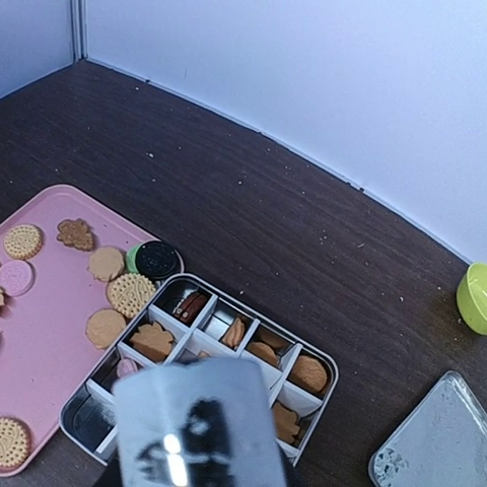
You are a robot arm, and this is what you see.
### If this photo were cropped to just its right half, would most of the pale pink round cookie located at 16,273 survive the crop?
no

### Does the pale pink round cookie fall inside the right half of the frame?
no

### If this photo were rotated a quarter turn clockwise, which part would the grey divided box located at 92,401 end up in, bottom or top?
top

